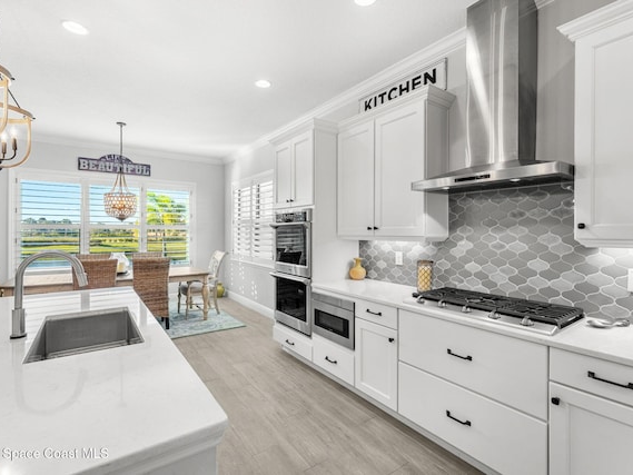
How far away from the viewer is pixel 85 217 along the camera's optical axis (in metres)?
5.57

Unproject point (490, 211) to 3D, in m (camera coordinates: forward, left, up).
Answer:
(2.41, -1.25, 0.18)

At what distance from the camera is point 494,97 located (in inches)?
83.7

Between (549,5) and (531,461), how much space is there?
2619 mm

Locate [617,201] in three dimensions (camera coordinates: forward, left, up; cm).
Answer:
(158, -142, 17)

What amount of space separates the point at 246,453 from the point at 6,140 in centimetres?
260

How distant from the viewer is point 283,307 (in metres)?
3.63

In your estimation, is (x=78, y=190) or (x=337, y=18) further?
(x=78, y=190)

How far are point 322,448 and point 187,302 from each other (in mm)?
3693

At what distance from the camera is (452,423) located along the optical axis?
1.96 metres

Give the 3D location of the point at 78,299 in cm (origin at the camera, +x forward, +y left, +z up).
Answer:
(201, 144, -38)

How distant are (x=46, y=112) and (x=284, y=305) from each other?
395 centimetres

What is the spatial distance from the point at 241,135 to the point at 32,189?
11.1 feet

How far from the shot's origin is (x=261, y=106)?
13.3 feet

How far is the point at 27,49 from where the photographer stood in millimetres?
2771

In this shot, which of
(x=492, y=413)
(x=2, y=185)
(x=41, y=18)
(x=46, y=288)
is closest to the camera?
(x=492, y=413)

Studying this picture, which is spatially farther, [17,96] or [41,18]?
[17,96]

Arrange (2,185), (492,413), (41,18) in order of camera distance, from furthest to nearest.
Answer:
(2,185) → (41,18) → (492,413)

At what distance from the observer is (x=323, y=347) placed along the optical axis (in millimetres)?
3024

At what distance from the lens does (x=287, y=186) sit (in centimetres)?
359

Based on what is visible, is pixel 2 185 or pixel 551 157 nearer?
pixel 551 157

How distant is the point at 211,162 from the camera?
6818mm

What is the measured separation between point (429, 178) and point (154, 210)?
5.39m
